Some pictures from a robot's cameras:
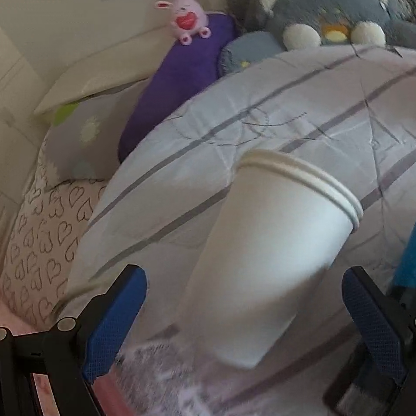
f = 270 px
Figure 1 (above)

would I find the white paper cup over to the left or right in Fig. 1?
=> Right
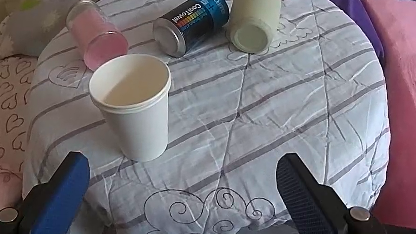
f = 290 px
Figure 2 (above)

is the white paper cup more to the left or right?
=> Left
